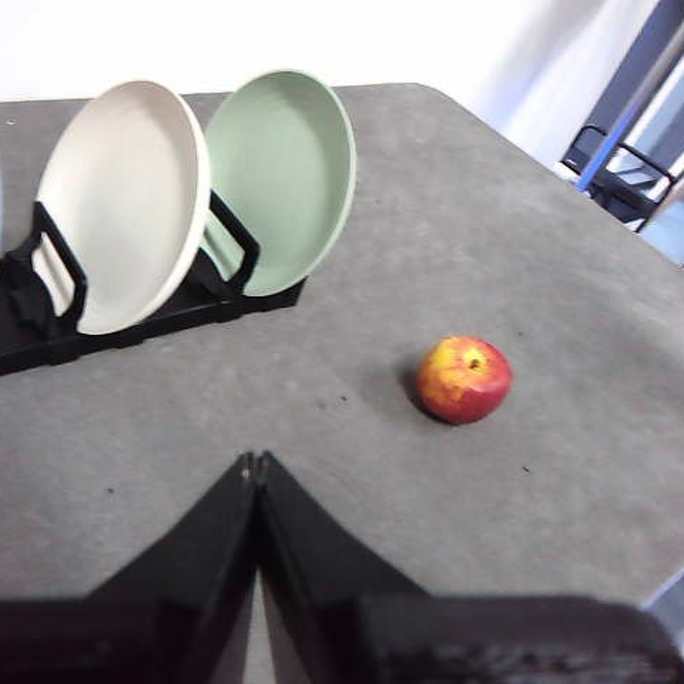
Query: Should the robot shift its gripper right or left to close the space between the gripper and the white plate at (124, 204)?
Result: Left.
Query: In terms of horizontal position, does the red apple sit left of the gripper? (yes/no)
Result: No.
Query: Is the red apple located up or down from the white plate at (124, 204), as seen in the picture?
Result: Down.
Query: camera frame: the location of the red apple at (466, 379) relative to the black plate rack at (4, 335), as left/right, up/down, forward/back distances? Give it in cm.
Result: 37.0cm to the right, 3.6cm down, 1.3cm forward.
